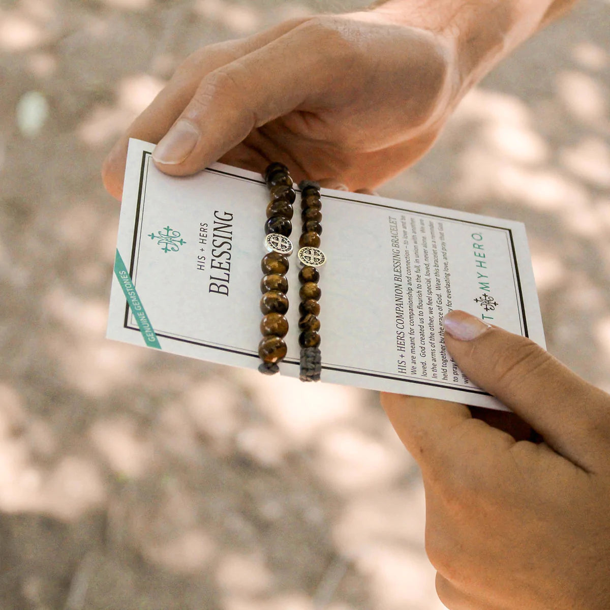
Figure out whether the surface at <115, 512> or the beaded bracelet at <275, 269> is nearer the camera.
(A) the surface at <115, 512>
(B) the beaded bracelet at <275, 269>

B

Find the distance between the white product card and the camera.
(A) 347 mm
(B) 72 mm
(C) 158 mm

A

Depth reading at the surface at <375, 468>?
(A) 269 mm
(B) 475 mm

B

what is distance between the white product card at <357, 280> and the beaded bracelet at <275, 269>
(A) 75 mm
(B) 119 mm
(C) 47 mm
(D) 30 mm

D

How far away does the surface at <454, 508> sit from the point where this was shot?
(A) 313 mm
(B) 221 mm

A

Tell me how far into the scene the surface at <223, 354> sits, measured from the camera.
(A) 488 mm
(B) 321 mm

B

How far are the surface at <115, 512> and the surface at <375, 468> from each other?
(A) 55 mm
(B) 12 mm
(C) 26 mm
(D) 117 mm

D

need distance the surface at <454, 508> to the surface at <223, 354>
(A) 83 mm
(B) 291 mm
(C) 156 mm

A

